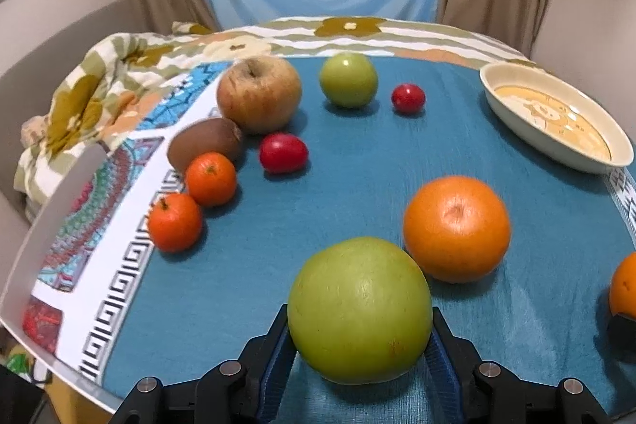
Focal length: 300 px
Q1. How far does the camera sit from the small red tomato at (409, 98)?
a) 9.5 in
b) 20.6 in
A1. a

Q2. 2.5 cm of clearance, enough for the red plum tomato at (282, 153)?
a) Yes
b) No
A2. b

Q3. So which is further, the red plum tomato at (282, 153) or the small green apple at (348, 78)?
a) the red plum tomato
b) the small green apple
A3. b

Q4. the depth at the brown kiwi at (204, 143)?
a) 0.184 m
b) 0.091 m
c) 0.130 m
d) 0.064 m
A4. a

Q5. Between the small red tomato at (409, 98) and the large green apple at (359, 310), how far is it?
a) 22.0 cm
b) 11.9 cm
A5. a

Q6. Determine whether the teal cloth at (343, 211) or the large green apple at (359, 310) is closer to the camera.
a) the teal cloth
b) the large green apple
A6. b

